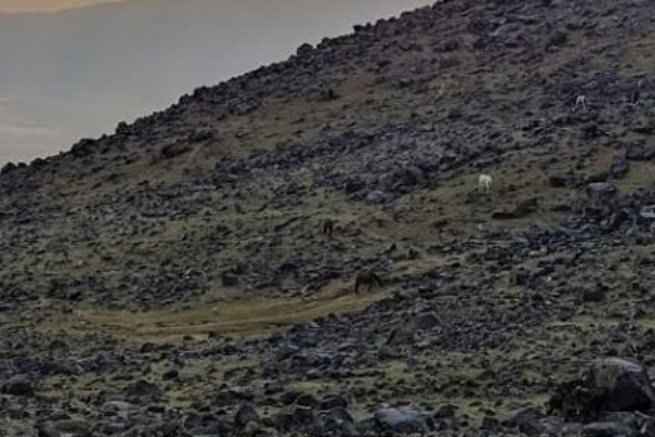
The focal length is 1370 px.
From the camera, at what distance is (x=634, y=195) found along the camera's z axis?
129 ft

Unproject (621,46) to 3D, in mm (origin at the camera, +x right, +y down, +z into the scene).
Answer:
(12912, -7565, 59783)

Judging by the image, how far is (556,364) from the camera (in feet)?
78.5

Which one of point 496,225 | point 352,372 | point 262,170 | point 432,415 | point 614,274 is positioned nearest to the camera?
point 432,415

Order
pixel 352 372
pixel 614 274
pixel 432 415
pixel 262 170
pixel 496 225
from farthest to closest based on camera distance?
pixel 262 170
pixel 496 225
pixel 614 274
pixel 352 372
pixel 432 415

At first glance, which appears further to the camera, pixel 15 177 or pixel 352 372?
pixel 15 177

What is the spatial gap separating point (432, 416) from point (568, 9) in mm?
49868

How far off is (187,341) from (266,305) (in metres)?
3.66

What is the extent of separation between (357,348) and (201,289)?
1157cm

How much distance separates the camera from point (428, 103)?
59057mm

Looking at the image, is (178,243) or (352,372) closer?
(352,372)

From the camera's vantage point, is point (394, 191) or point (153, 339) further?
point (394, 191)

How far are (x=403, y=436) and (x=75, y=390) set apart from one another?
1057 cm

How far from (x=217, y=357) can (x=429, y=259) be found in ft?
30.6

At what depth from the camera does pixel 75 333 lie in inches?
1426

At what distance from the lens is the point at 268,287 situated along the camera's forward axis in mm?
38366

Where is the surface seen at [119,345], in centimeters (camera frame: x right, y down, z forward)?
(-505, 311, 3410)

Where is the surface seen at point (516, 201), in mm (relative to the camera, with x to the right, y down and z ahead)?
(5793, -534, 41964)

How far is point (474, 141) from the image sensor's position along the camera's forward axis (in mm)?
49981

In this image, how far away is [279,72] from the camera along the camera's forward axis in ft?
232

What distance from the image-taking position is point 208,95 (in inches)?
2752

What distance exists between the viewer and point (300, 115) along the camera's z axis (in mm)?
61758

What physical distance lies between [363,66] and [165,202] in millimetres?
18817
